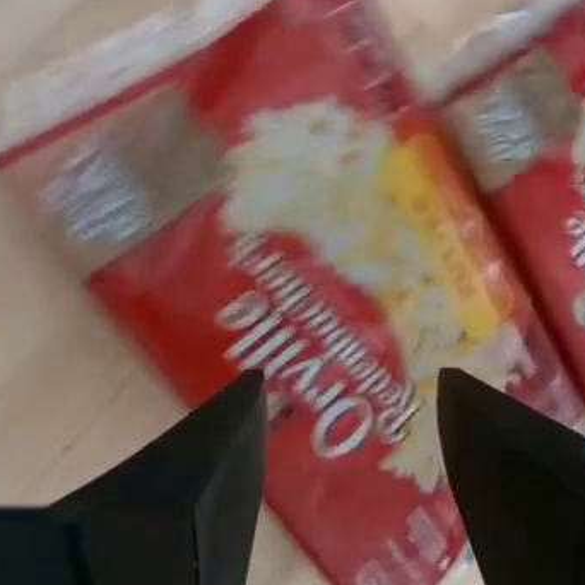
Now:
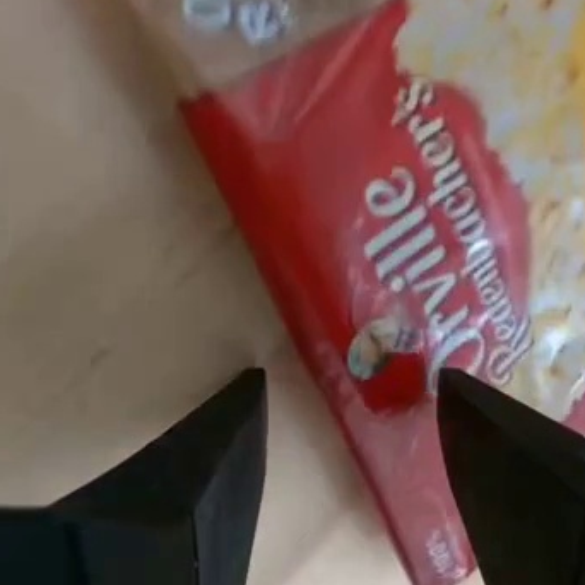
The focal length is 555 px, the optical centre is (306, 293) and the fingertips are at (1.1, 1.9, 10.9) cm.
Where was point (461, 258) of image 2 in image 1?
[322, 346]
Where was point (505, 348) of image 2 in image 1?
[394, 410]
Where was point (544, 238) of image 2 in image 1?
[406, 319]
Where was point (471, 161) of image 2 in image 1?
[312, 276]
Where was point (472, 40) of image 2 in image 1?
[287, 199]
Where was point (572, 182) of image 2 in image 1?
[419, 273]
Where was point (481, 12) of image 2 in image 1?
[289, 181]
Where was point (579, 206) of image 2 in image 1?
[434, 290]
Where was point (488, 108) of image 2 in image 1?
[317, 239]
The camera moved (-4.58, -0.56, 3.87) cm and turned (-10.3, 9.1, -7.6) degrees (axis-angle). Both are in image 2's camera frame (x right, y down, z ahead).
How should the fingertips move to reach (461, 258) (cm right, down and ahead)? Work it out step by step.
In image 1: (322, 346)
Lens distortion: small
Without the rotation = (322, 346) rotated by (10.3, -9.1, 7.6) degrees = (233, 242)
Parallax in x = 233 - 461 = -228 px
Pixels from centre = 233 - 306 = -73 px
Depth = (focal length * move right - pixels from centre * move ahead) / parallax = (555 * (-4.58) - (-73) * 3.87) / (-228) = (-2541.9 - (-282.51)) / (-228) = -2259.39 / (-228) = 9.9 cm
Right of the camera = (x - centre x) * depth / focal length = (461 - 306) * 9.9 / 555 = 2.8 cm
Down from the camera = (y - centre y) * depth / focal length = (258 - 293) * 9.9 / 555 = -0.6 cm
From the fingertips = (right, down, depth) - fingertips = (2.8, -0.6, 9.9) - (1.1, 1.9, 10.9) = (1.7, -2.5, -1.0) cm
Is that point where the fingertips would close? no
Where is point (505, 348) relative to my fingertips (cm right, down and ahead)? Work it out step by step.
In image 1: (394, 410)
Lens distortion: small
Without the rotation = (394, 410) rotated by (10.3, -9.1, 7.6) degrees = (295, 312)
Parallax in x = 295 - 505 = -210 px
Pixels from centre = 295 - 306 = -11 px
Depth = (focal length * move right - pixels from centre * move ahead) / parallax = (555 * (-4.58) - (-11) * 3.87) / (-210) = (-2541.9 - (-42.57)) / (-210) = -2499.33 / (-210) = 11.9 cm
Right of the camera = (x - centre x) * depth / focal length = (505 - 306) * 11.9 / 555 = 4.3 cm
Down from the camera = (y - centre y) * depth / focal length = (348 - 293) * 11.9 / 555 = 1.2 cm
From the fingertips = (right, down, depth) - fingertips = (4.3, 1.2, 11.9) - (1.1, 1.9, 10.9) = (3.2, -0.7, 1.0) cm
Is that point where the fingertips would close? maybe
